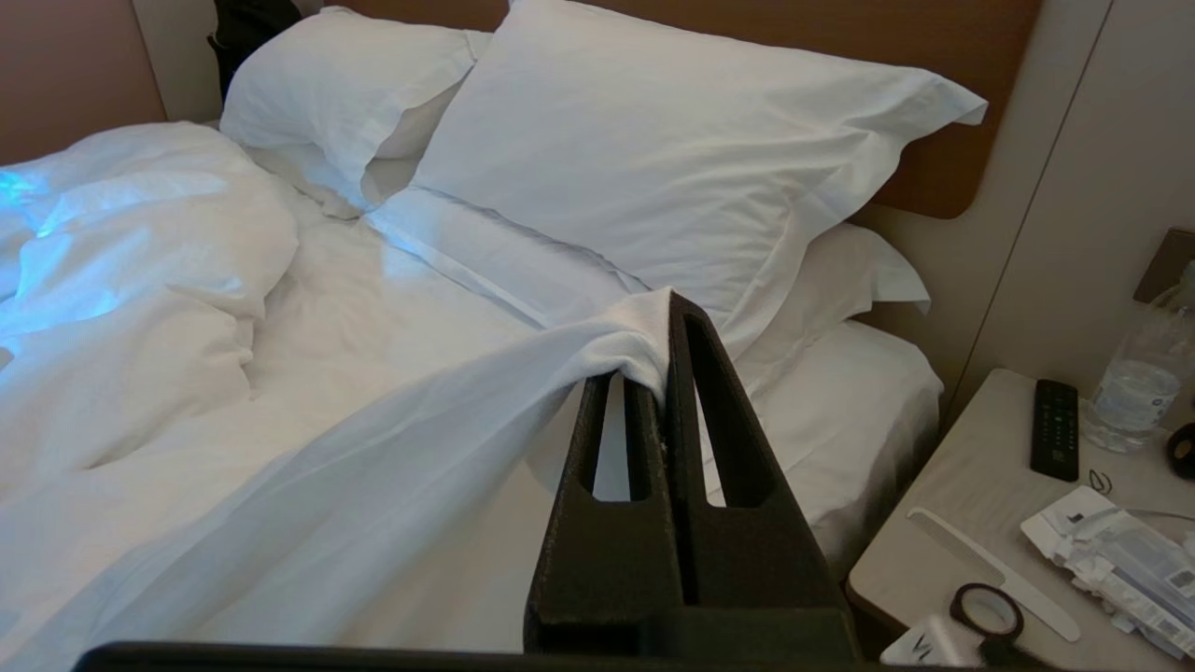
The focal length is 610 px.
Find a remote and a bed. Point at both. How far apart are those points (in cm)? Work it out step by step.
Remote: pixel (1055, 430), depth ~ 74.6 cm
Bed: pixel (841, 420), depth ~ 71.1 cm
Gap in the image plane ~ 28.4 cm
Depth gap = 74.6 - 71.1 = 3.5 cm
Straight-line distance = sqrt(gap in the image plane**2 + depth gap**2) = sqrt(28.4**2 + 3.5**2) = 28.6 cm
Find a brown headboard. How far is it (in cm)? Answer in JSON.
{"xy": [952, 162], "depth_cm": 79.3}
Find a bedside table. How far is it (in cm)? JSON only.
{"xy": [980, 524], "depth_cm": 65.2}
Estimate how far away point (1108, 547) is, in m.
0.602
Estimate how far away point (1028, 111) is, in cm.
72.2
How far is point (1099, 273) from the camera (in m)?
0.747
